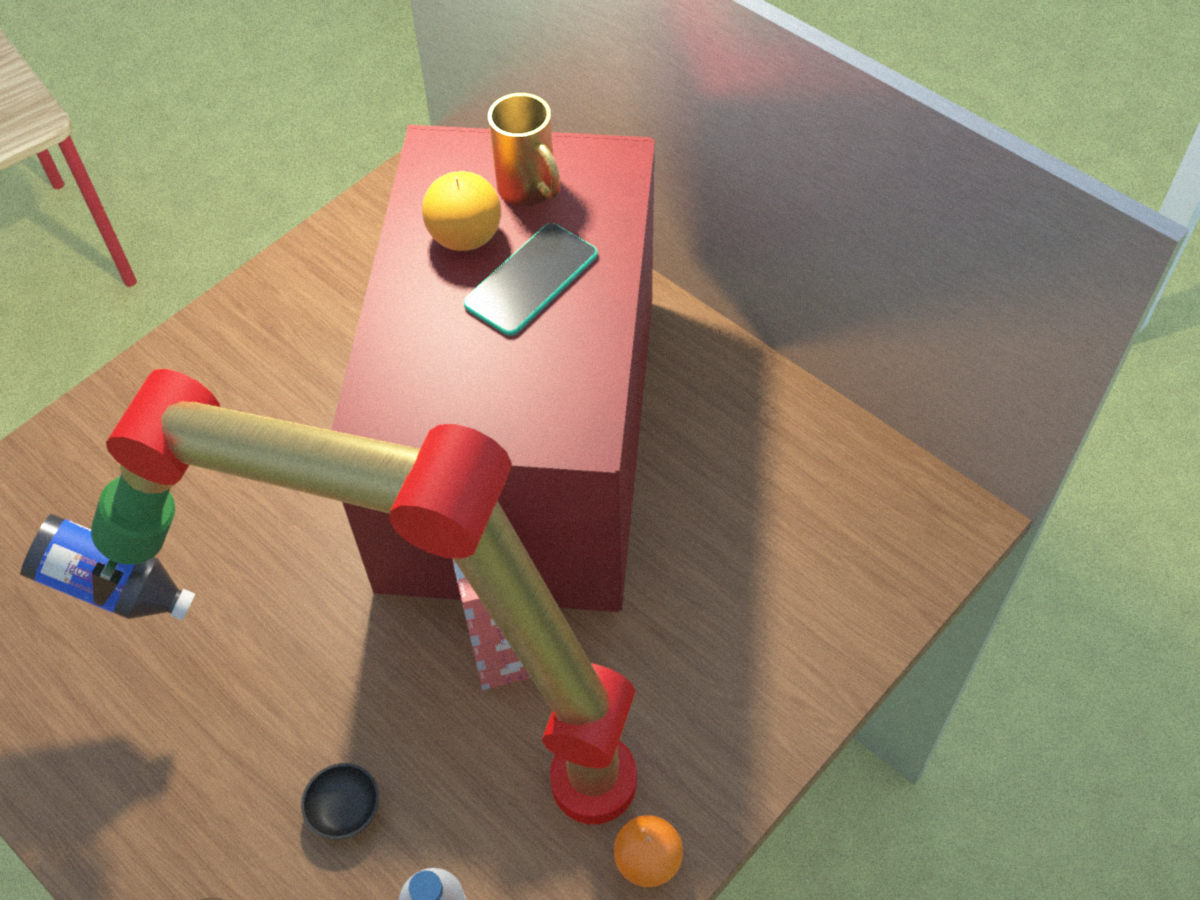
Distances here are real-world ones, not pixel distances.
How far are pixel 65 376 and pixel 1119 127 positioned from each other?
96.73 inches

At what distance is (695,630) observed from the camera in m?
1.527

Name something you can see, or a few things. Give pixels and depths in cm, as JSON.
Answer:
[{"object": "bottle", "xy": [74, 564], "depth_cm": 134.4}, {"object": "mug", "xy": [523, 154], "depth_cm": 143.4}]

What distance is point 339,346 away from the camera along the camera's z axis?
1.767m

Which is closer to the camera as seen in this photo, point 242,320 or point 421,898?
point 421,898

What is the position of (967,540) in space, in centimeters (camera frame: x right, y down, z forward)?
(43.1, 10.6, 158.4)

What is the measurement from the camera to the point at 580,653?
118.4 centimetres

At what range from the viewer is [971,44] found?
3370 millimetres

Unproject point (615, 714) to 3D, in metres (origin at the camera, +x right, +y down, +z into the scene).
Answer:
(0.014, 0.246, 1.256)

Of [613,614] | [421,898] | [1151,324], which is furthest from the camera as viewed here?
[1151,324]

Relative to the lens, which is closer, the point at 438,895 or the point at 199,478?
the point at 438,895

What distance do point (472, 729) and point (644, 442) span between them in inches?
16.58

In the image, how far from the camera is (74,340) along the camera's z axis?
9.521 feet

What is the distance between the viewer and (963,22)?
3417 millimetres

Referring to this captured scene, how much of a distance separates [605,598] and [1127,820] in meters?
1.246

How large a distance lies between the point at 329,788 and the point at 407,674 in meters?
0.151

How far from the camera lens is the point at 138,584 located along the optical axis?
1359 millimetres

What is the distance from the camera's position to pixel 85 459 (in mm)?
1676
